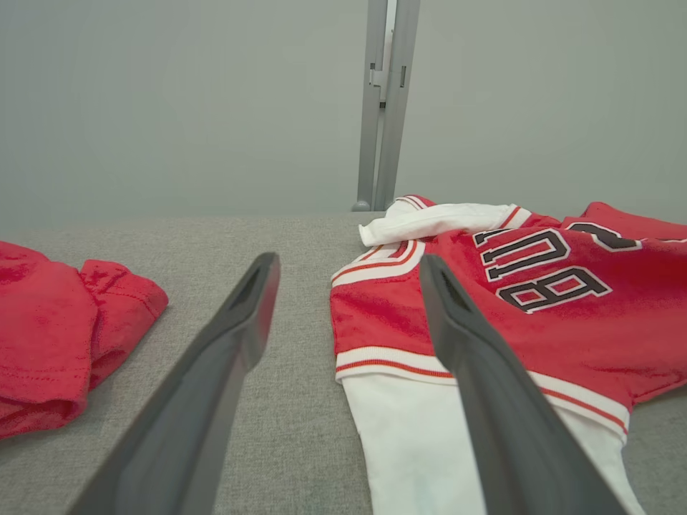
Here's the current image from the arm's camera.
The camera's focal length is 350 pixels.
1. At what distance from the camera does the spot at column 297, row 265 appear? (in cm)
31cm
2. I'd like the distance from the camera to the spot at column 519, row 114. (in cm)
66cm
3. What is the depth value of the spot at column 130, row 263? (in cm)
31cm
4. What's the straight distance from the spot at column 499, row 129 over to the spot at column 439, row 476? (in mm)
671mm
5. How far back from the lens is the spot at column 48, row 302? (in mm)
202mm
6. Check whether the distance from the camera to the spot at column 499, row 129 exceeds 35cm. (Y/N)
Y
